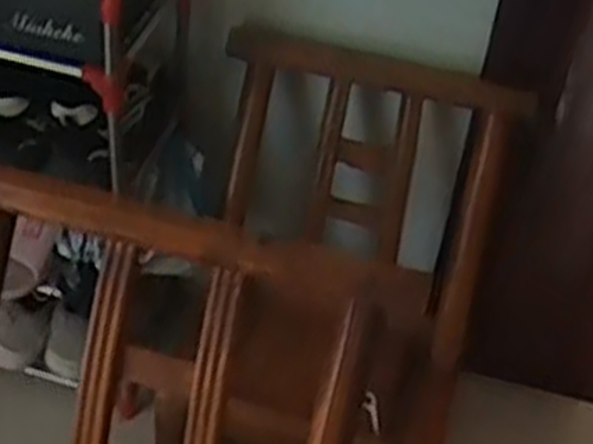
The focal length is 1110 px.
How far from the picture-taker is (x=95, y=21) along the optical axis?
3.937 feet

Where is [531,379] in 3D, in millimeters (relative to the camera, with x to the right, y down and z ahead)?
(375, 252, 1801)

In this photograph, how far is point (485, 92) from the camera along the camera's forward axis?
57.22 inches

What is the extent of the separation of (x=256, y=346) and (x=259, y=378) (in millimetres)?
52

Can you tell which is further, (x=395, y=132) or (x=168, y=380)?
(x=395, y=132)

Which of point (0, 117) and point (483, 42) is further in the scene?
point (483, 42)

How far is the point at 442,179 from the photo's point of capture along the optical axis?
1.563 metres

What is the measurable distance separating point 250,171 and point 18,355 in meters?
0.472

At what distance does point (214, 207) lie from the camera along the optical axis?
1.564 m

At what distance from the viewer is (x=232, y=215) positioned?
63.61 inches

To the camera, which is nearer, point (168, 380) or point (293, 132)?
point (168, 380)

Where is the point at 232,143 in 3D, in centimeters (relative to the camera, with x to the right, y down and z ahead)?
(-9.2, -11.2, 159.1)

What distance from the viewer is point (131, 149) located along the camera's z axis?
1.432 meters

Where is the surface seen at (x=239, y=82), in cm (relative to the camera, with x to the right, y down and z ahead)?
(-7.9, -19.4, 154.5)

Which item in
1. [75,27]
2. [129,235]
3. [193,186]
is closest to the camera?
[129,235]

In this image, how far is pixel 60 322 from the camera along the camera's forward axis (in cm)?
167.3

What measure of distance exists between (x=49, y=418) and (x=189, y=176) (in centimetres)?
49.5

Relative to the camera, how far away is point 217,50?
153.1cm

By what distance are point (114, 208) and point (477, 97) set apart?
0.647 meters

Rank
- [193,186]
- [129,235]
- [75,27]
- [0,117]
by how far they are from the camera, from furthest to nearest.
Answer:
[193,186] → [0,117] → [75,27] → [129,235]

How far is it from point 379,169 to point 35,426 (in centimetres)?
68.5

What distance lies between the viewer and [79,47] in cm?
124.2

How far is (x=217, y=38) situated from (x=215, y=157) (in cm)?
17.3
